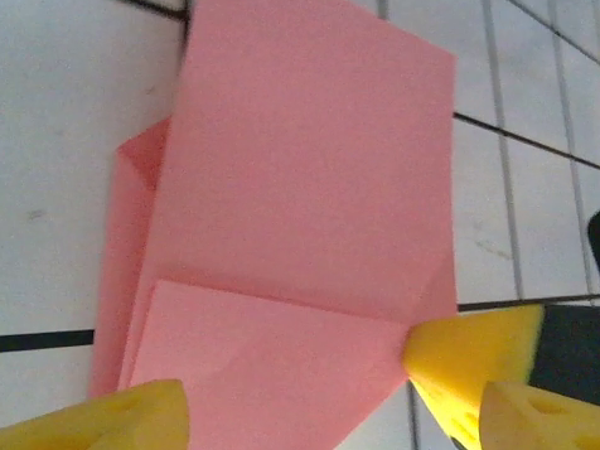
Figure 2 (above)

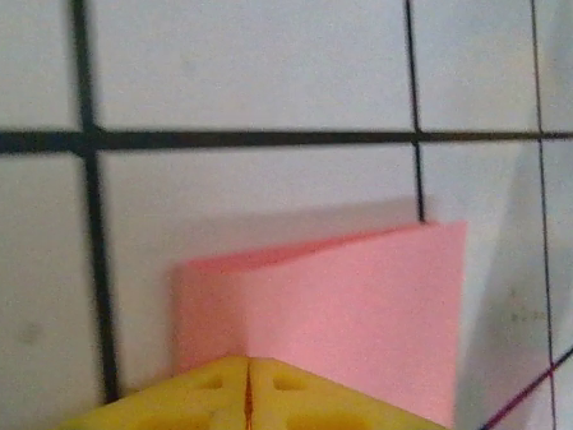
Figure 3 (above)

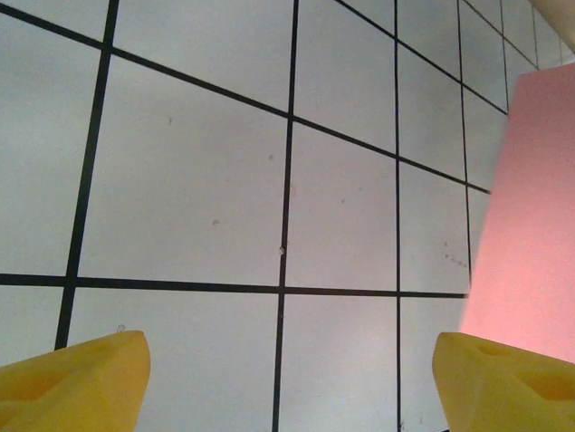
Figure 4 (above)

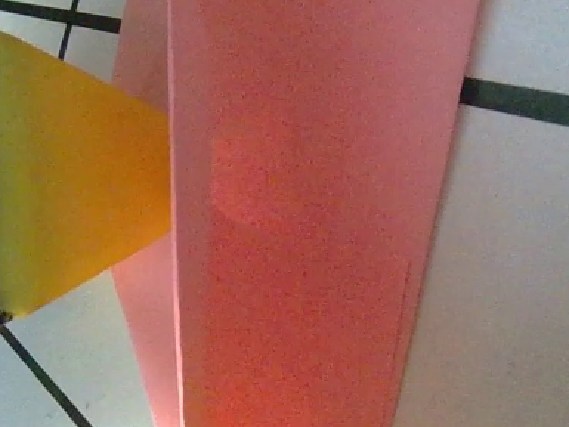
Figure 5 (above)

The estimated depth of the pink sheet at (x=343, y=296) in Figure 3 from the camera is 121 mm.
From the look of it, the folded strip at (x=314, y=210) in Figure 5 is 106 mm from the camera.
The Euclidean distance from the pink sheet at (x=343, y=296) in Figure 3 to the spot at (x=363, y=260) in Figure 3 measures 10 mm.
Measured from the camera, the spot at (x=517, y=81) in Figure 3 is 204 mm away.
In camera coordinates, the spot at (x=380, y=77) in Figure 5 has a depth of 103 mm.
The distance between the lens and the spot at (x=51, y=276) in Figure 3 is 74 mm.
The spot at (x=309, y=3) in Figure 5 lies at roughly 113 mm from the camera.
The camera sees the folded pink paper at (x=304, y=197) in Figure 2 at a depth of 174 mm.
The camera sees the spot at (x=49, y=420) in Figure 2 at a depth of 76 mm.
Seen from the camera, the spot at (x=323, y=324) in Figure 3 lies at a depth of 117 mm.
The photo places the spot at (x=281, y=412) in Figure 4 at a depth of 183 mm.
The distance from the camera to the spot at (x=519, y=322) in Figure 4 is 297 mm.
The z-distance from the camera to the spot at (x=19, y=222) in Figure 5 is 67 mm.
